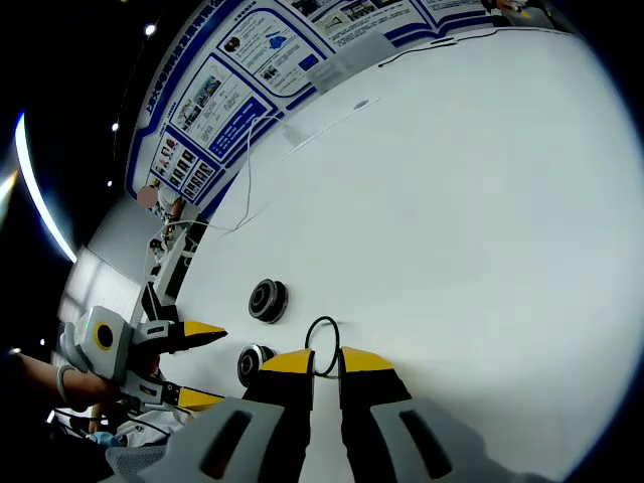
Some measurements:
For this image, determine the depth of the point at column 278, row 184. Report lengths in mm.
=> 416 millimetres
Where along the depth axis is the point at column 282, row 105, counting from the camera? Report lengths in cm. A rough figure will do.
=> 182 centimetres
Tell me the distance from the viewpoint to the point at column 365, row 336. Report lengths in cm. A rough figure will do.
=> 13 centimetres
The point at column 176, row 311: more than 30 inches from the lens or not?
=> no
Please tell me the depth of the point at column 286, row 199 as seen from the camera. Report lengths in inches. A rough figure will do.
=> 13 inches
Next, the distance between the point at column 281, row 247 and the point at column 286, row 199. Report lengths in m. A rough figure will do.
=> 0.11 metres
